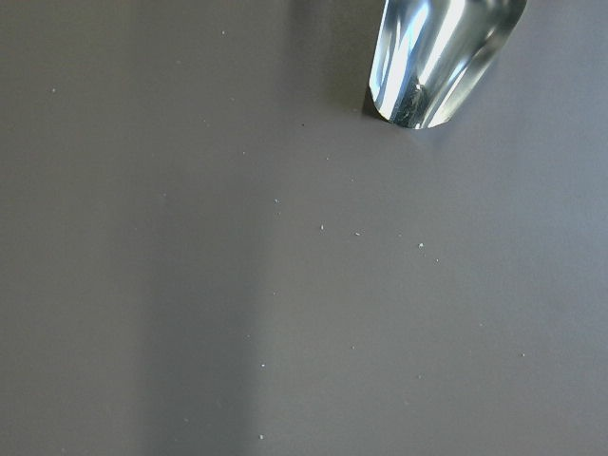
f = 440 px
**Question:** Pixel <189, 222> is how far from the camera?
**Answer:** 351 mm from the camera.

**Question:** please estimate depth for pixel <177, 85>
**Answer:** Around 349 mm.

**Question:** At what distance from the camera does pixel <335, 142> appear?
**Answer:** Roughly 351 mm.

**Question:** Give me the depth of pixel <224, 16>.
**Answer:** About 348 mm from the camera.

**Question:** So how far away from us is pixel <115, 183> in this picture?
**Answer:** About 350 mm from the camera.

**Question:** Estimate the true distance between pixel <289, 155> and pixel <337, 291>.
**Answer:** Somewhere around 116 mm.

